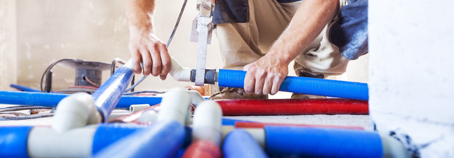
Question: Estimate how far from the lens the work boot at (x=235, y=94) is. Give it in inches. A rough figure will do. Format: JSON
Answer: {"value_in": 38}

